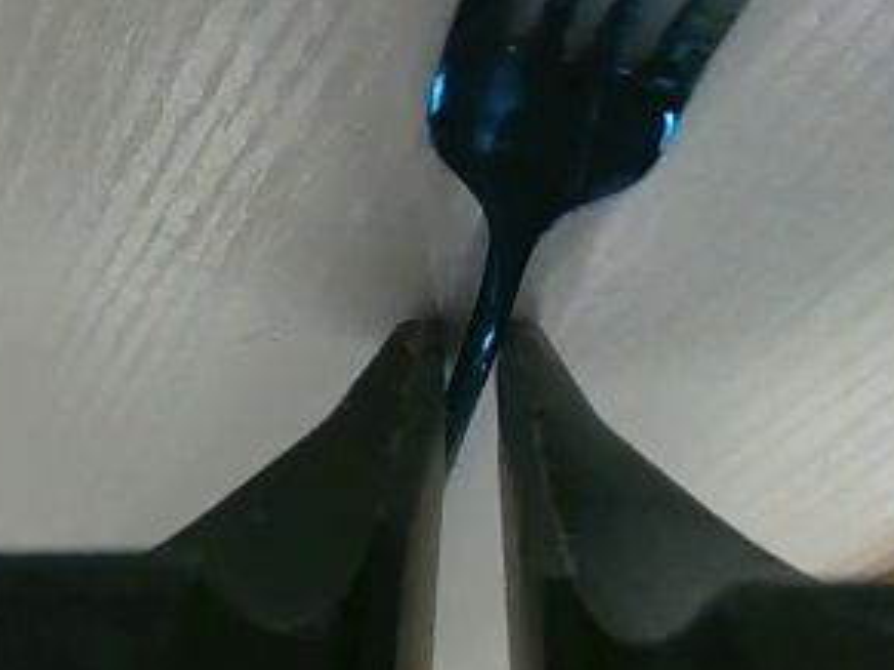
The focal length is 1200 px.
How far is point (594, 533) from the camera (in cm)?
8.2
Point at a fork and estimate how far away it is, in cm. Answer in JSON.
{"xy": [551, 118], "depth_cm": 11.3}
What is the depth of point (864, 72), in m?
0.107
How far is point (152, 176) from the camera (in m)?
0.129
